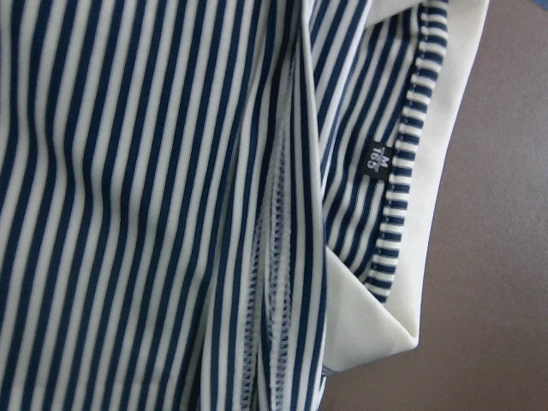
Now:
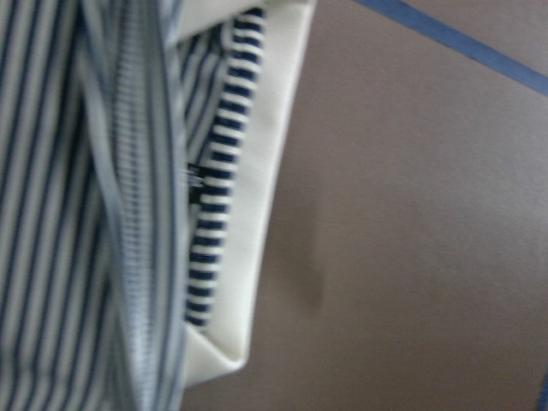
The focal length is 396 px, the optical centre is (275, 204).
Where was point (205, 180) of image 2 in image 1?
[391, 160]
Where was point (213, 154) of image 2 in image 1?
[397, 134]
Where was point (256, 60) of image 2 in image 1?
[442, 43]
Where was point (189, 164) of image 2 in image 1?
[379, 144]
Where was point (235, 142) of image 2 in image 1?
[417, 123]
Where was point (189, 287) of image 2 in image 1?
[375, 263]
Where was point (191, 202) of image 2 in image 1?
[376, 181]
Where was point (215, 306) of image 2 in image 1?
[394, 285]
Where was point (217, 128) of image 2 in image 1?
[402, 109]
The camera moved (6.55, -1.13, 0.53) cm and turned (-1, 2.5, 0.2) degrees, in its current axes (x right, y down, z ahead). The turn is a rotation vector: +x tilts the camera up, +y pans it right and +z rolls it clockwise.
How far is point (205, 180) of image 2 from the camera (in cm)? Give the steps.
Same point in image 1: (391, 160)
Lens distortion: small
With the camera's turn undone = (391, 160) rotated by (1, -2.5, -0.2) degrees = (373, 153)
Parallax in x = 373 - 205 = 168 px
Pixels from centre = 373 - 275 = 98 px
Depth = (focal length * move right - pixels from centre * move ahead) / parallax = (396 * 6.55 - 98 * 0.53) / 168 = (2593.8 - 51.94) / 168 = 2541.86 / 168 = 15.1 cm
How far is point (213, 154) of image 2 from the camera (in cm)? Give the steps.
Same point in image 1: (397, 134)
Lens distortion: small
With the camera's turn undone = (397, 134) rotated by (1, -2.5, -0.2) degrees = (378, 127)
Parallax in x = 378 - 213 = 165 px
Pixels from centre = 378 - 275 = 103 px
Depth = (focal length * move right - pixels from centre * move ahead) / parallax = (396 * 6.55 - 103 * 0.53) / 165 = (2593.8 - 54.59) / 165 = 2539.21 / 165 = 15.4 cm
